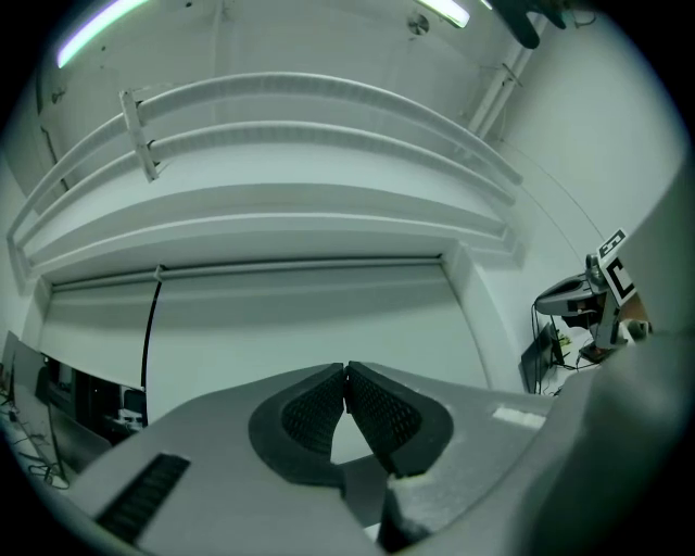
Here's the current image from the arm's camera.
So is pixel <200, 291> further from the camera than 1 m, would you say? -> no
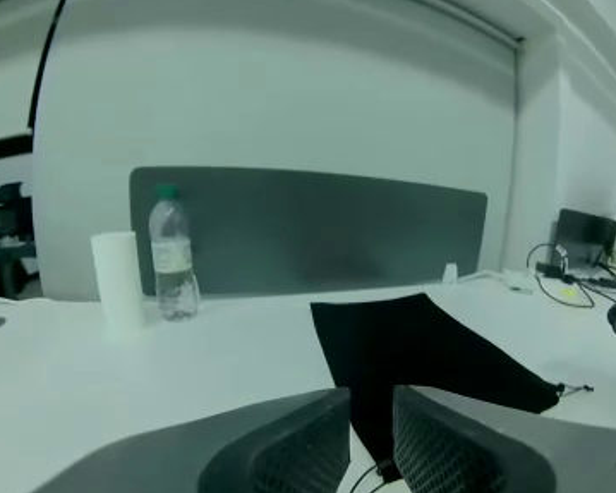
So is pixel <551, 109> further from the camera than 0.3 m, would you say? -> yes
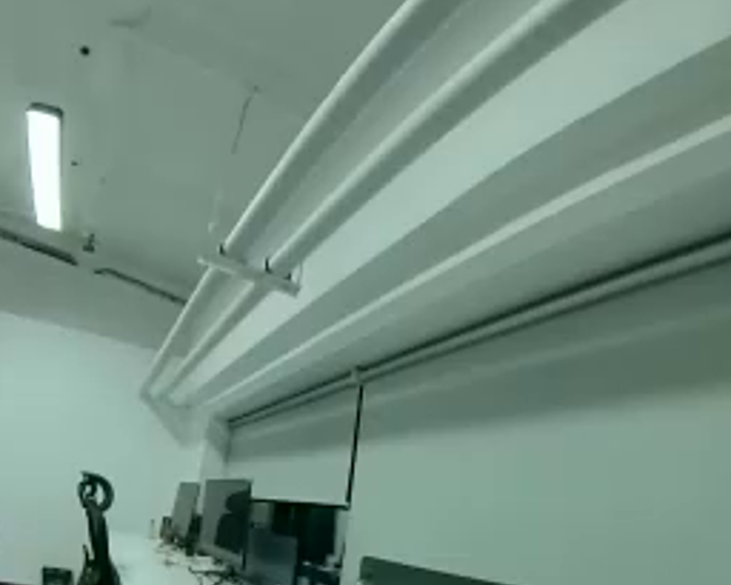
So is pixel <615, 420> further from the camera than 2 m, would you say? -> no
